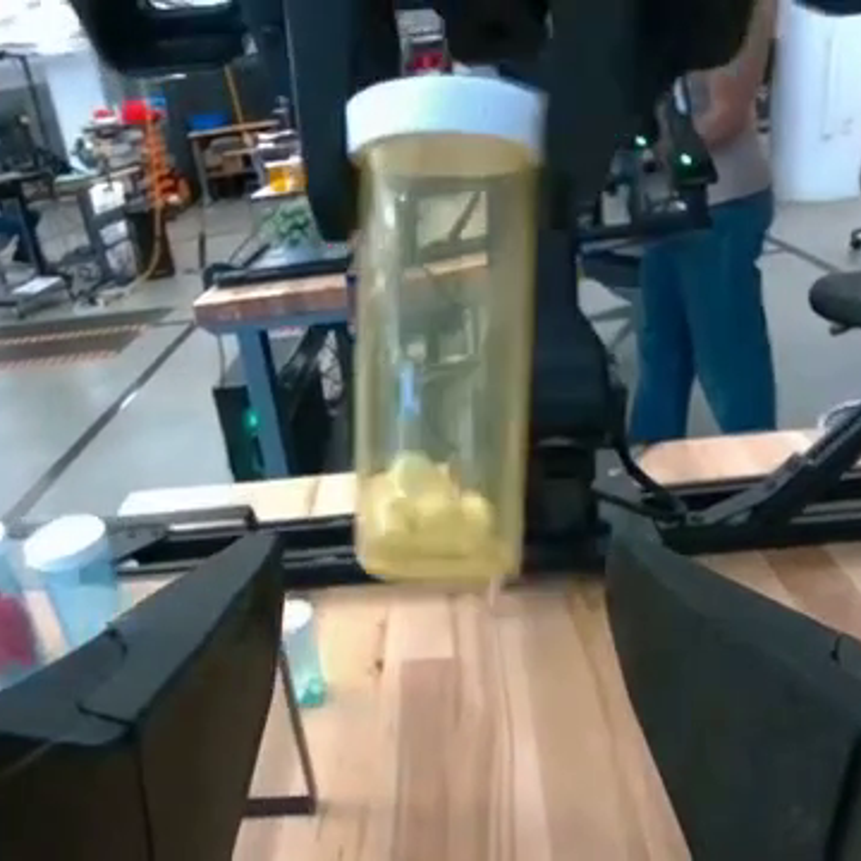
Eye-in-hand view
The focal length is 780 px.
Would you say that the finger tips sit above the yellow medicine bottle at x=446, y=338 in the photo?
no
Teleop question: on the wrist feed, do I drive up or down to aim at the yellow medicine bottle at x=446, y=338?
up
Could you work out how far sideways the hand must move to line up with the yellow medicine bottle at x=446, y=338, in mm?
left by 2mm
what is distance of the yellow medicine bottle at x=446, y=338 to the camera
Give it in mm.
110mm
